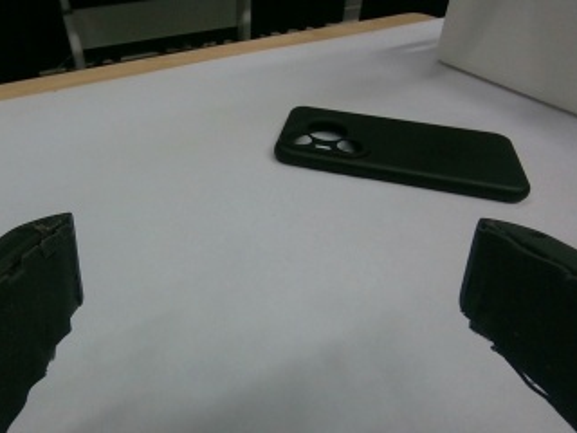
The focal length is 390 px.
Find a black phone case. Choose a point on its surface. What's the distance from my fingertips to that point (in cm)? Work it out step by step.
Where the fingertips would meet: pixel (267, 243), depth ≈ 11.4 cm
Black phone case: pixel (453, 159), depth ≈ 26.4 cm
Forward = object depth − fingertip depth = 26.4 − 11.4 = 15.0 cm
Right of the fingertips ≈ 13.9 cm
Down from the fingertips ≈ -4.6 cm
Straight-line distance = √(forward² + right² + down²) = √(15.0² + 13.9² + (-4.6)²) = 21.0 cm
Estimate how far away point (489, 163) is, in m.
0.261
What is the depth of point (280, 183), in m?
0.259
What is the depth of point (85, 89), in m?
0.375
